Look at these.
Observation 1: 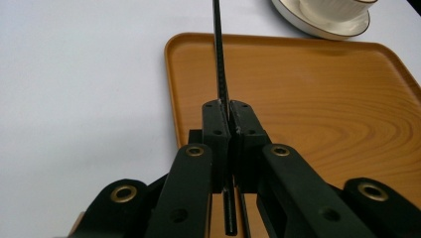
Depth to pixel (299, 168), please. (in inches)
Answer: About 2.5 in.
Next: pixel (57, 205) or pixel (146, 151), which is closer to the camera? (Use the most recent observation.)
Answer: Pixel (57, 205).
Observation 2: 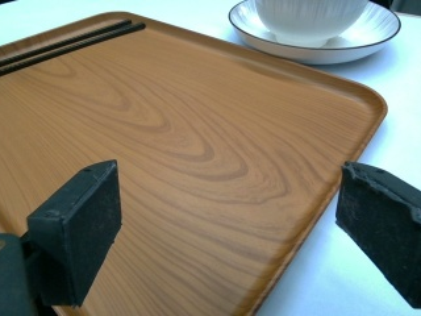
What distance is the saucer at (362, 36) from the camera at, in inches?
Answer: About 12.9 in.
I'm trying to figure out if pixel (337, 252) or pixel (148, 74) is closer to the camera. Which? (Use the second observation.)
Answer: Pixel (337, 252).
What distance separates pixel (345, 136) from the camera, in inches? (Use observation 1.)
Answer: About 10.2 in.
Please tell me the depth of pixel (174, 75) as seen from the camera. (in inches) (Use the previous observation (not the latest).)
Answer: About 9.1 in.
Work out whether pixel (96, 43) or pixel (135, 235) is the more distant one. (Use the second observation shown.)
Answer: Pixel (96, 43).
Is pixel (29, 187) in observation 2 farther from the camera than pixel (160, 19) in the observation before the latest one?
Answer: Nope.
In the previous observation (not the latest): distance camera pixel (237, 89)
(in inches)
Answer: About 9.6 in.
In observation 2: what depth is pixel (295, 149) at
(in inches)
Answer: About 8.1 in.
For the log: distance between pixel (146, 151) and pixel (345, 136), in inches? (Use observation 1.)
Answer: About 9.0 in.
